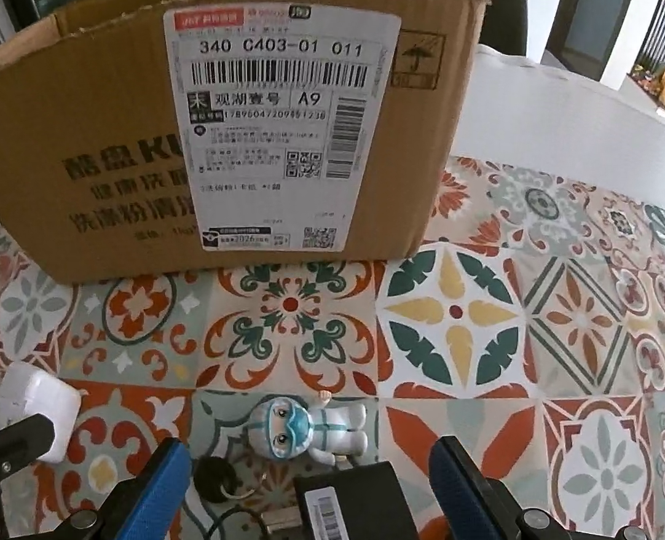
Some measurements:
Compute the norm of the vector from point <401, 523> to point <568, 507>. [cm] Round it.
11 cm
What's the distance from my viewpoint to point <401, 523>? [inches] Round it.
4 in
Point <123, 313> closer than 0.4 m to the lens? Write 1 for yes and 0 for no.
1
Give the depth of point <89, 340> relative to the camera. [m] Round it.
0.19 m
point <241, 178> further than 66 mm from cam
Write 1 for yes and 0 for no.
1
